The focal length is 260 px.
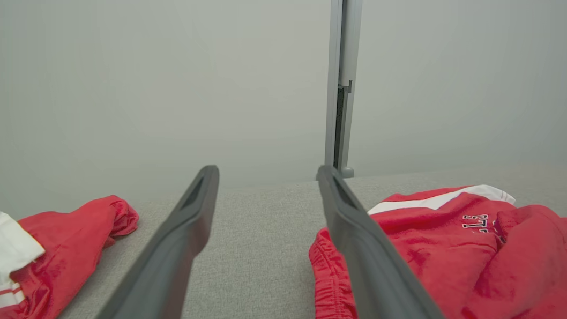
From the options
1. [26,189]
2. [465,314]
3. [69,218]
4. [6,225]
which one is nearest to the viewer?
[465,314]

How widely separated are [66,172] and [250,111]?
0.512m

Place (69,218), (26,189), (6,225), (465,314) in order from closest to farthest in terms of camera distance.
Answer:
(465,314) < (6,225) < (69,218) < (26,189)

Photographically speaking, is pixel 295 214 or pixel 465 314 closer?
pixel 465 314

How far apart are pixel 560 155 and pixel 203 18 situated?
1250 millimetres

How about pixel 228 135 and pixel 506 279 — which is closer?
pixel 506 279

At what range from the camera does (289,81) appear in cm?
68.7

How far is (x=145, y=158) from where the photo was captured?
2.263 feet

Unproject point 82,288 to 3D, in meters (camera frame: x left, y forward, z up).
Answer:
(0.210, 0.263, -0.135)

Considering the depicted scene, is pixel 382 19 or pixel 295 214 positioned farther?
pixel 382 19

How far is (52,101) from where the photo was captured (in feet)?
1.953

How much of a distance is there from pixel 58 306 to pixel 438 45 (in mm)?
912

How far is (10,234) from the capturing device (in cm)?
25.5

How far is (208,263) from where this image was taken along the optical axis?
291mm

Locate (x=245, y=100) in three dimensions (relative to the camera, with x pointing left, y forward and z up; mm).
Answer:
(99, 684, 154)

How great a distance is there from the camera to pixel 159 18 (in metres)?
0.579

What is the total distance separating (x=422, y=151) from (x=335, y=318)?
78.5 centimetres

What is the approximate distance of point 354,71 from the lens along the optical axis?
0.714 m

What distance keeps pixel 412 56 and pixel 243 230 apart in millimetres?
666

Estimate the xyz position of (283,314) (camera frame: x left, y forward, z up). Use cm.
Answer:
(0.0, 23.4, -13.8)

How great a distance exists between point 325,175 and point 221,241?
26.2 centimetres

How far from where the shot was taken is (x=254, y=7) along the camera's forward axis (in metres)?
0.609

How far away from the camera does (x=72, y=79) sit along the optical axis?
587 millimetres
